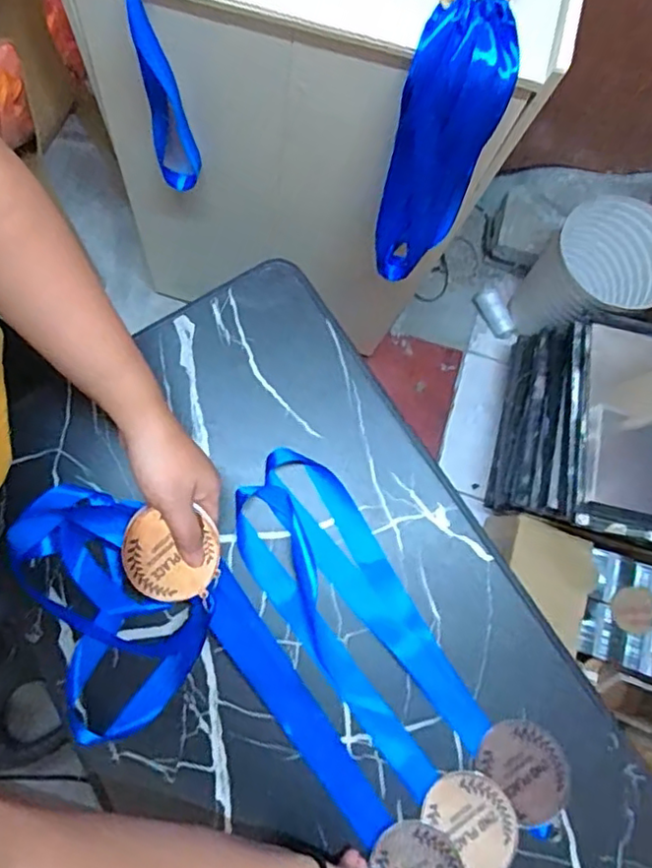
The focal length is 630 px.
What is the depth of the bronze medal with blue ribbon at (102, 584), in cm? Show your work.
Edge pixels: (60, 485), (149, 724)
Real size ≈ 21.1 cm
Size in the image = sqrt((149 - 60)^2 + (724 - 485)^2) = 255 px
Distance from the camera = focal length * real size / size in the image = 630 * 21.1 / 255 = 52.1 cm
